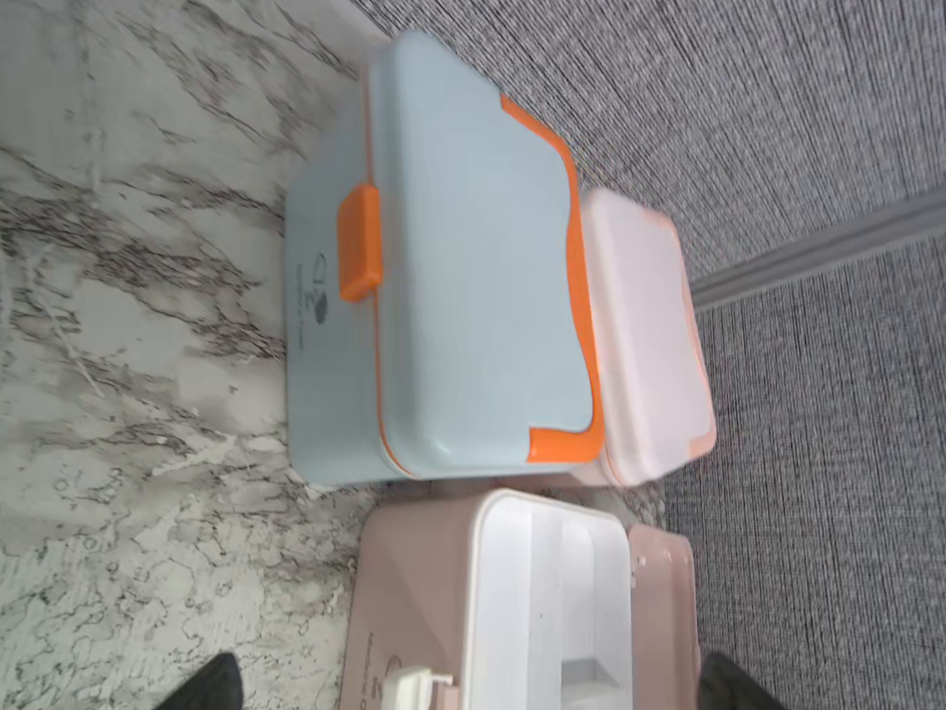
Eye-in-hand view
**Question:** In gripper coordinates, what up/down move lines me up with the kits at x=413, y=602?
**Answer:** Down: 11.9 centimetres.

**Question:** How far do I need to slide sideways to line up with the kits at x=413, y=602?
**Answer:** Left: 2.6 centimetres.

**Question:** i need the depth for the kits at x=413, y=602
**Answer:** Around 26.2 centimetres.

